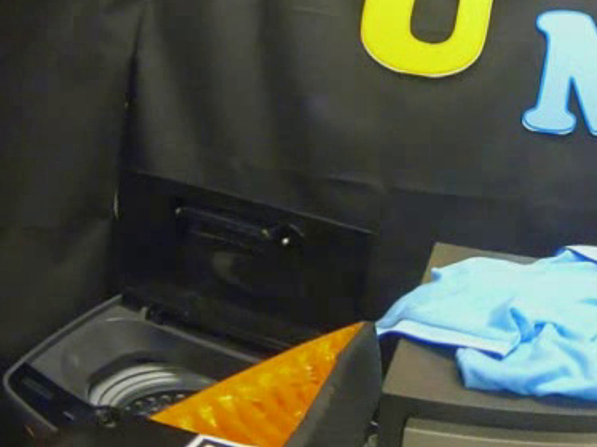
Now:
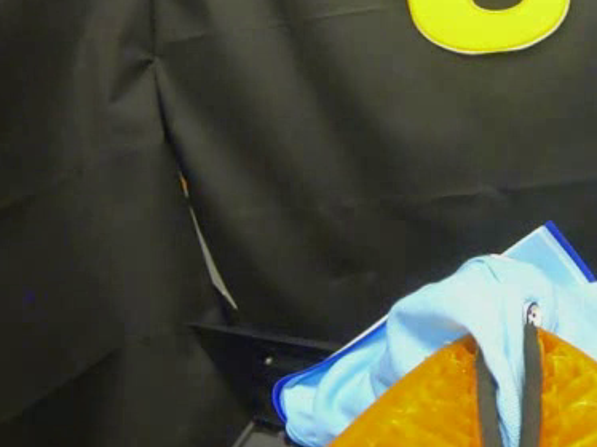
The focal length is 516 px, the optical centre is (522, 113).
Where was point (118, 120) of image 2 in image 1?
[104, 28]
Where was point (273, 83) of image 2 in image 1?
[235, 49]
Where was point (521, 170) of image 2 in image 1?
[407, 172]
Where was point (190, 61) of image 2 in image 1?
[176, 9]
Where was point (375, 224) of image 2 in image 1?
[269, 187]
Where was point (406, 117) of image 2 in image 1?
[326, 105]
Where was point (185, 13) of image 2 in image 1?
out of view
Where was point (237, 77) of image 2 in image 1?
[209, 34]
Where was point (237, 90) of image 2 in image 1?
[205, 44]
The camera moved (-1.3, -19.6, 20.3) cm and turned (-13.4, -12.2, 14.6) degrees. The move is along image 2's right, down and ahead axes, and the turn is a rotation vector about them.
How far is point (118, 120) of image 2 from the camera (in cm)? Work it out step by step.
In image 1: (104, 28)
Lens distortion: too large to triangulate
Depth by eye: about 67.9 cm
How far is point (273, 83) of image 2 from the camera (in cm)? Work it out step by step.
In image 1: (235, 49)
Lens distortion: too large to triangulate
Depth by eye: about 81.7 cm
